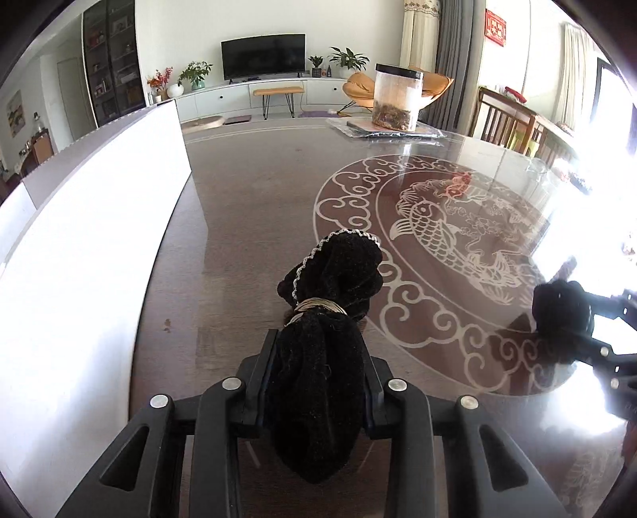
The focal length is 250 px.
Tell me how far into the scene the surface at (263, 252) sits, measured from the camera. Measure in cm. 17.6
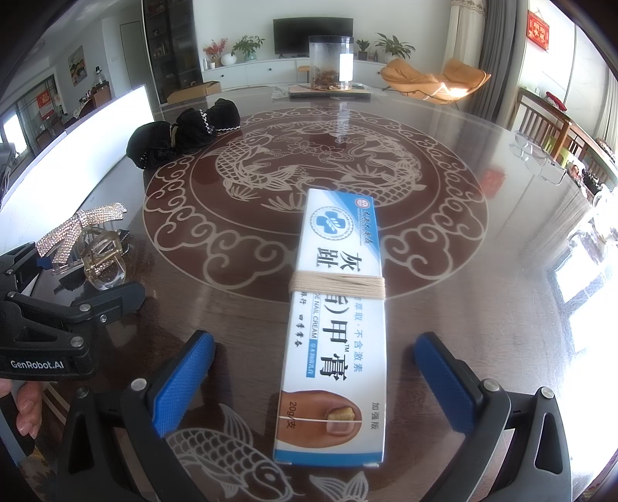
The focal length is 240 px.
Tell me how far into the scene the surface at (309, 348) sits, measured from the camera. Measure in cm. 8.9
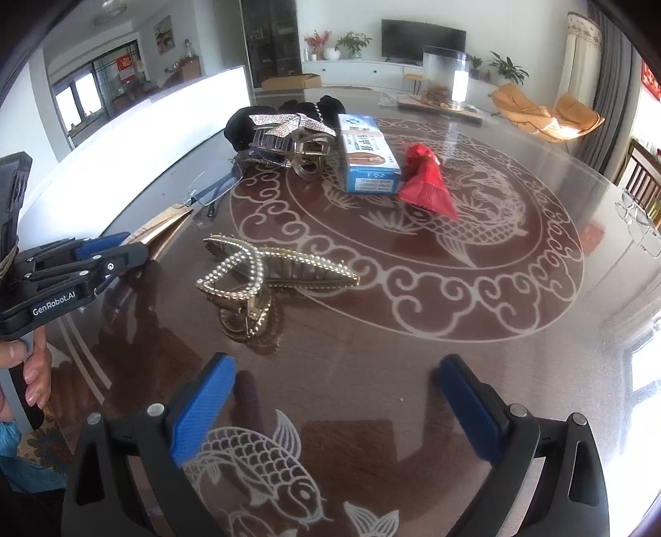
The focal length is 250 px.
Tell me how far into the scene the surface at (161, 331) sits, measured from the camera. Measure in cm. 13.4
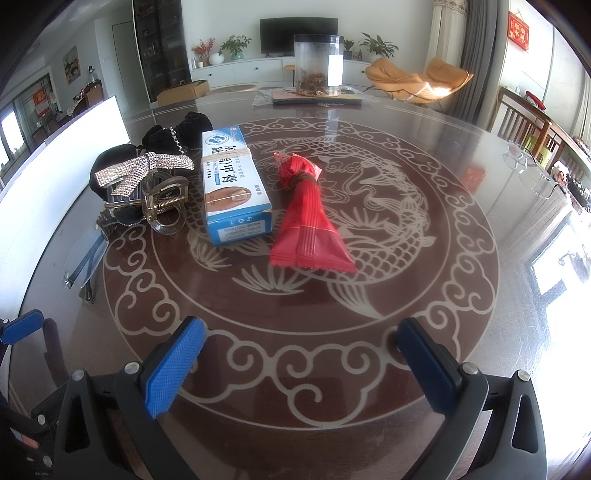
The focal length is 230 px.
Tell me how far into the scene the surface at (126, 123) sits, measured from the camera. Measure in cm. 38.5
